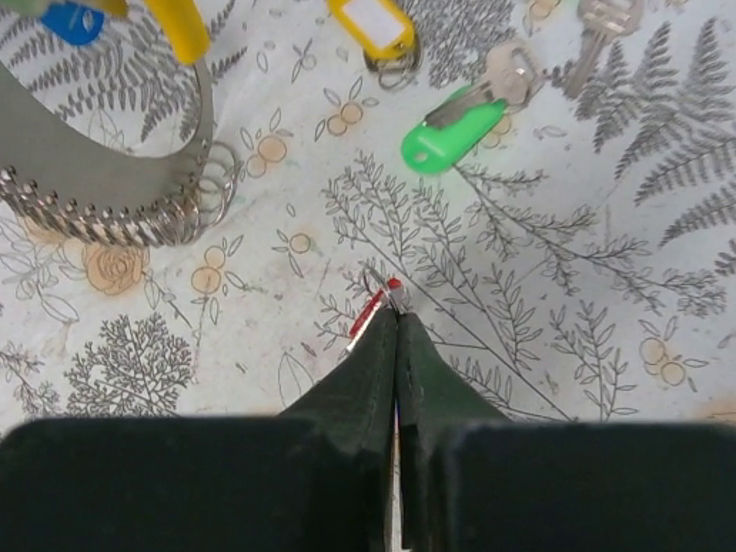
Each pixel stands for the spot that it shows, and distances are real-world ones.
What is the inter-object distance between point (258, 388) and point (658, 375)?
0.488 feet

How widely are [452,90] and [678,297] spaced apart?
0.12 meters

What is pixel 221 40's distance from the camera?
246 millimetres

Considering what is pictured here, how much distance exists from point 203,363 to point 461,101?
0.473 ft

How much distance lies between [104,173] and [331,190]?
0.270ft

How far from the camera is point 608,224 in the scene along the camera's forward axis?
0.674 feet

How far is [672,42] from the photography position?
0.21 meters

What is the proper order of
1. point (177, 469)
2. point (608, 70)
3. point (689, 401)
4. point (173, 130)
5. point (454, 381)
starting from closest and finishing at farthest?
1. point (177, 469)
2. point (454, 381)
3. point (689, 401)
4. point (608, 70)
5. point (173, 130)

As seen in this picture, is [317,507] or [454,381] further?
[454,381]

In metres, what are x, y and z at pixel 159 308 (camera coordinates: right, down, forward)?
(-0.085, 0.013, 0.233)

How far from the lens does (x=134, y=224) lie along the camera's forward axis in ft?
0.68

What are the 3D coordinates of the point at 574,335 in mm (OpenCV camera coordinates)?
(76, 22, 202)

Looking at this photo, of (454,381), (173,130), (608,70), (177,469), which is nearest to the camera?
(177,469)

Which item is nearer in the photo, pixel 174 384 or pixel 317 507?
pixel 317 507

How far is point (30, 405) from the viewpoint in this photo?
237mm

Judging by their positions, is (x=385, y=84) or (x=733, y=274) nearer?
(x=733, y=274)

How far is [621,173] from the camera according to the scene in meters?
0.21

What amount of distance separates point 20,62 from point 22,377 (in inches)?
5.70

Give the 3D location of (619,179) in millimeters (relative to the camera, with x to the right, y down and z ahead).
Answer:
(96, -37, 207)

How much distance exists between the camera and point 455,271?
0.700 feet

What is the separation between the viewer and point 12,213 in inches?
9.93

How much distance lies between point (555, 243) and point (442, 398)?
0.14 m

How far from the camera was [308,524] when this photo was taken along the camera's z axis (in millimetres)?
35
